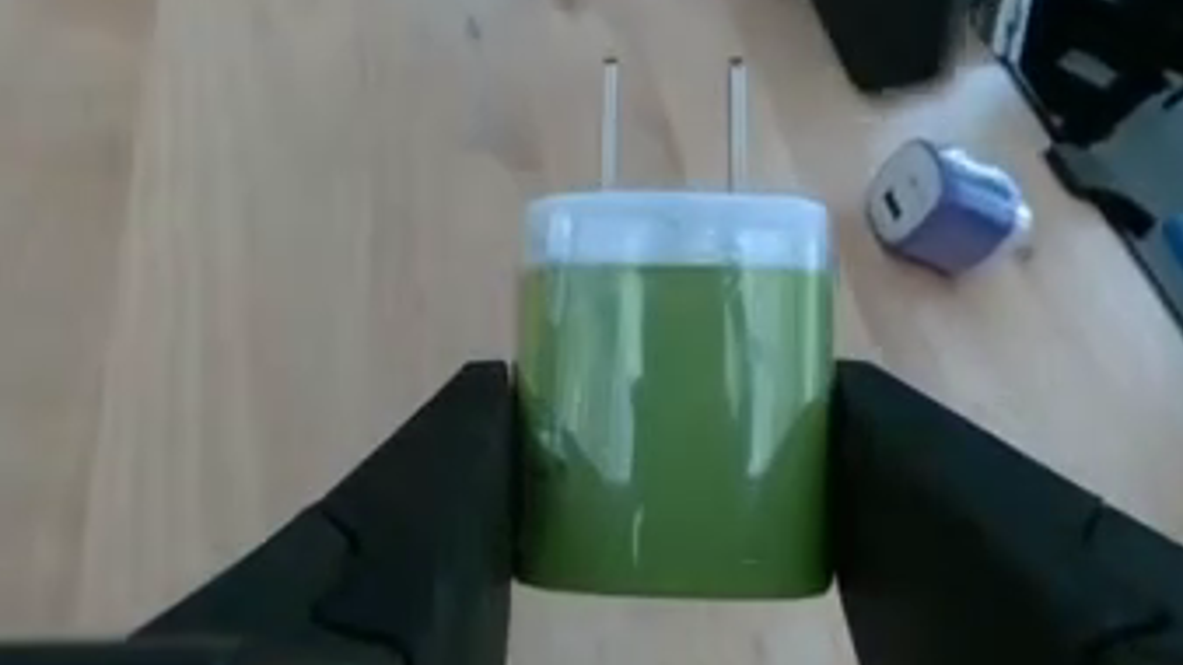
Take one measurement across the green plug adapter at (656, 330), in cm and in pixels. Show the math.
Actual size ≈ 2.7 cm
Opposite edges: (519, 330), (831, 330)
Apparent size = 831 − 519 = 312 px
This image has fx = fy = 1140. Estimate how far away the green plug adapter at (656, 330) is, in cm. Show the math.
Distance = focal length × actual size / apparent size = 1140 × 2.7 / 312 = 9.9 cm
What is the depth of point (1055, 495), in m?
0.077
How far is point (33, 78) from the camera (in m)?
0.200
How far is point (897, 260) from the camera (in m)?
0.332
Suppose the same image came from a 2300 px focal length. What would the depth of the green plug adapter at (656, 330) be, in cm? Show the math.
Distance = focal length × actual size / apparent size = 2300 × 2.7 / 312 = 19.9 cm
